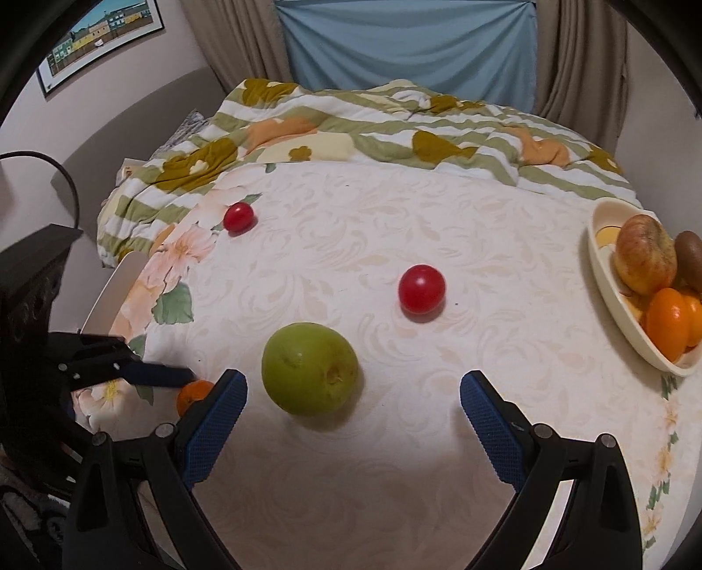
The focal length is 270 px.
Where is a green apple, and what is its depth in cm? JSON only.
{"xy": [309, 368], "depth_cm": 12.4}
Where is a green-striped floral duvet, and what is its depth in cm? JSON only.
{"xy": [395, 127], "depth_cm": 65.1}
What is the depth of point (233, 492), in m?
0.13
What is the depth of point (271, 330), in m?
0.19
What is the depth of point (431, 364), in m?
0.16
